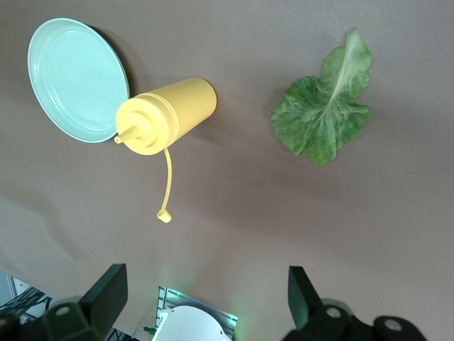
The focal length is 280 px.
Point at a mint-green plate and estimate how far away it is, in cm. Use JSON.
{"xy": [76, 71], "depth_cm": 46.6}
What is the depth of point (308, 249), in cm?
48.1
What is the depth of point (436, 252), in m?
0.41
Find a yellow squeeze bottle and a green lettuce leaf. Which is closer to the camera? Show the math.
Yellow squeeze bottle: at (152, 120), depth ~ 27.6 cm
Green lettuce leaf: at (319, 117), depth ~ 37.0 cm
Depths: 27.6 < 37.0
Answer: yellow squeeze bottle
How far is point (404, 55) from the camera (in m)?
0.33
